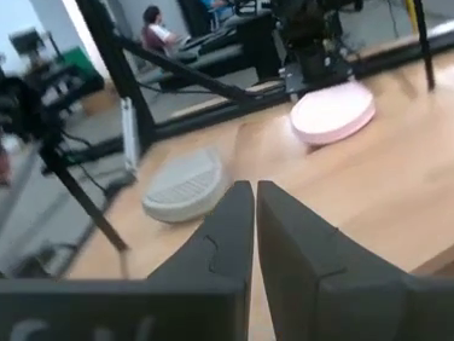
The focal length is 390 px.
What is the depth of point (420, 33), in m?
0.462
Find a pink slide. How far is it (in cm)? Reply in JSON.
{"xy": [333, 111], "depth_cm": 46.4}
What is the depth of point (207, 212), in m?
0.400
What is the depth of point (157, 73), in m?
0.842
